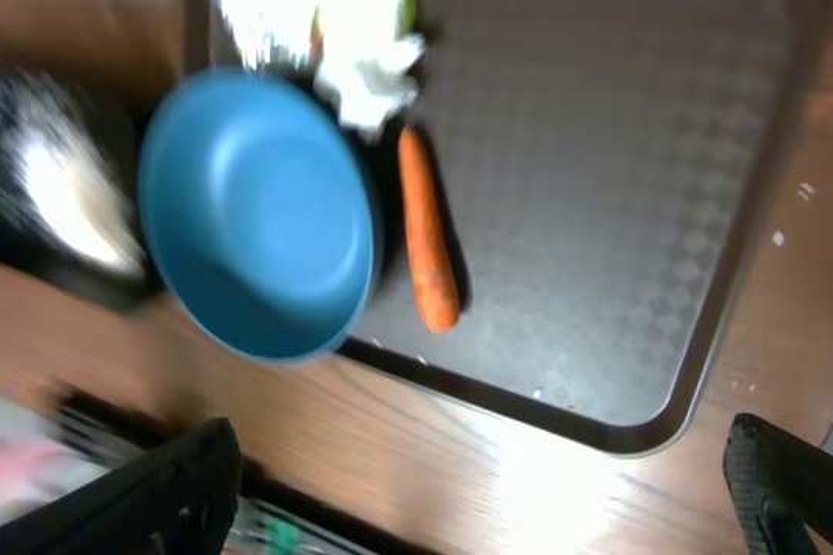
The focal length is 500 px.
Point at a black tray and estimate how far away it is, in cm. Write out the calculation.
Pixel: (607, 108)
Edges: (428, 130), (754, 238)
Size in pixels = sqrt((754 - 428)**2 + (238 - 130)**2) = 343 px
Actual size ~ 20.8 cm
Depth = focal length * actual size / size in pixels = 500 * 20.8 / 343 = 30.3 cm
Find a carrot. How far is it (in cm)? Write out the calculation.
Pixel: (435, 290)
Edges: (401, 134), (444, 330)
Size in pixels = sqrt((444 - 401)**2 + (330 - 134)**2) = 201 px
Actual size ~ 13.1 cm
Depth = focal length * actual size / size in pixels = 500 * 13.1 / 201 = 32.6 cm
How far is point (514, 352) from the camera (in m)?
0.351
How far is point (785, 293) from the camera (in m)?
0.281
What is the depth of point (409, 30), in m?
0.310
